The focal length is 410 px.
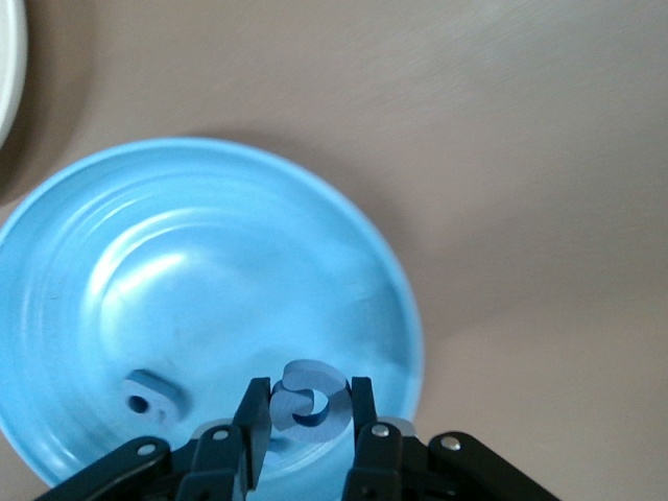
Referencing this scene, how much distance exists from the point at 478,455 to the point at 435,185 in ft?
0.407

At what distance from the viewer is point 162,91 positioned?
0.184 meters

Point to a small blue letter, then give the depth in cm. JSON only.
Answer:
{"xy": [305, 401], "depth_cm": 14.7}

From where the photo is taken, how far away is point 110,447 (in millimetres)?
211

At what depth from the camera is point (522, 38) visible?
178mm

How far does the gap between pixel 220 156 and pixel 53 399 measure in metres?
0.153

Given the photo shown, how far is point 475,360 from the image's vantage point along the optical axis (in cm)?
21.4

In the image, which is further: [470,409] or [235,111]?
[470,409]

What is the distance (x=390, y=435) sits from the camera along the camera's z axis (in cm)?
11.3

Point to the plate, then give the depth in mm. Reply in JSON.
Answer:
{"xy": [209, 261], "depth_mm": 197}

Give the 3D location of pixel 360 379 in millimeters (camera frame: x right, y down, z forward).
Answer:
(9, 48, 152)

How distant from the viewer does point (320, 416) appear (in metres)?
0.151

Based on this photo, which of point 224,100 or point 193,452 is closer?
point 193,452

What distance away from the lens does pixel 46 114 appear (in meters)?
0.186

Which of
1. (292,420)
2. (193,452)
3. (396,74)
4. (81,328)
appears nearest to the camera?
(193,452)

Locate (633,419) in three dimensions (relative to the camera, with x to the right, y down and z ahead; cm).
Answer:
(16.4, 9.3, 22.2)

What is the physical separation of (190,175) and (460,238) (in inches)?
5.12

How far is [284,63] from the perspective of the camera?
0.181 meters

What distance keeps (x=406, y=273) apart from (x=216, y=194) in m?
0.099
